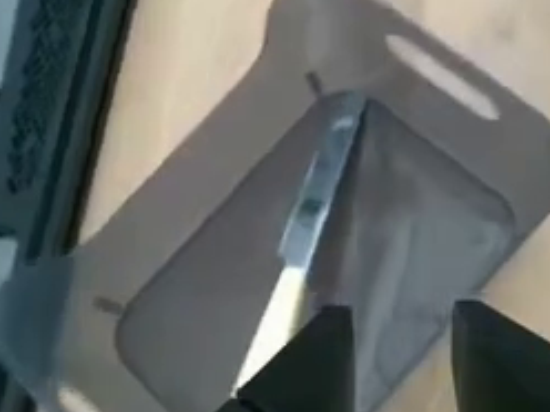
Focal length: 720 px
Could you check which is nearer to the camera, the surface at (451, 213) or the surface at (455, 58)? Format: JSON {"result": "surface at (455, 58)"}
Depth-wise, the surface at (171, 76) or the surface at (335, 36): which comes first? Format: JSON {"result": "surface at (335, 36)"}
Between the surface at (335, 36) and the surface at (171, 76), how far is it? (Unit: millimeters) Format: JSON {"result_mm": 115}
Guess how far the cream-handled knife located at (296, 251) is from the lens. (Unit: millimeters) Format: JSON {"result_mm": 306}
What depth would a depth sensor at the camera report for the surface at (160, 355)? (Unit: millimeters) Format: JSON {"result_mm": 345}
From the surface at (409, 238), how far is the cream-handled knife located at (296, 251)? (Unit: millimeters) Format: JSON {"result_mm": 58}
What depth does the camera see the surface at (409, 238) at? (Unit: millimeters) Format: JSON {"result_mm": 330}
